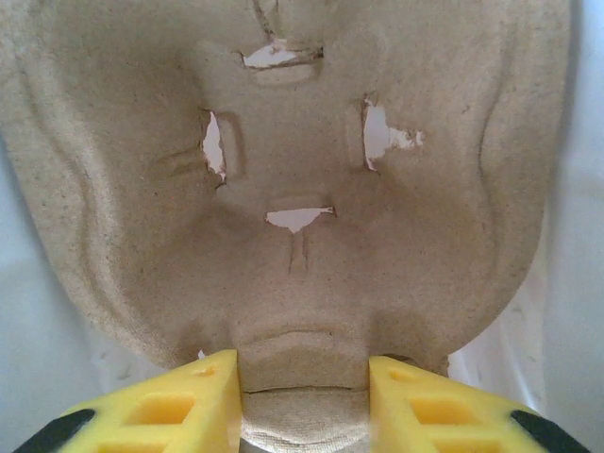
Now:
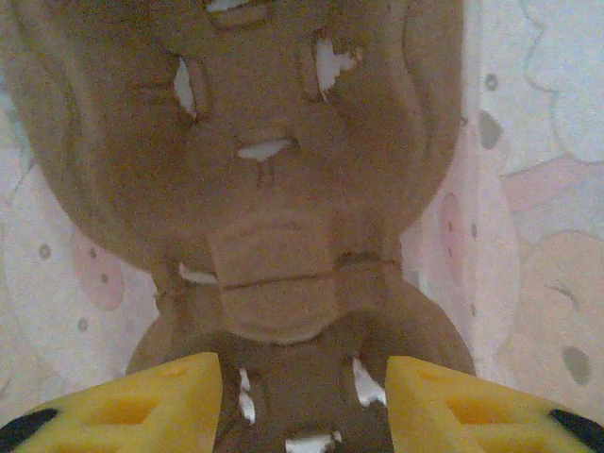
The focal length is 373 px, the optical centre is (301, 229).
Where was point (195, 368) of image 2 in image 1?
on the gripper
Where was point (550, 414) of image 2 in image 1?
on the gripper
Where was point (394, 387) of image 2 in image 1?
on the gripper
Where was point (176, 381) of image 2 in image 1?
on the gripper
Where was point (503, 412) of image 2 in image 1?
on the gripper
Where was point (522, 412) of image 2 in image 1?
on the gripper
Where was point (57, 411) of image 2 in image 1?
on the gripper
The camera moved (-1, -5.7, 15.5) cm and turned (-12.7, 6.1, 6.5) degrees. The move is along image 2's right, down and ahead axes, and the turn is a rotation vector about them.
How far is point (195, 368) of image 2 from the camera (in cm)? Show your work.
Match in image 1: it moves with the camera, so can't triangulate
Estimated depth: about 8.1 cm
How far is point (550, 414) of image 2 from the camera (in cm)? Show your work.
Match in image 1: it moves with the camera, so can't triangulate
Estimated depth: about 6.3 cm
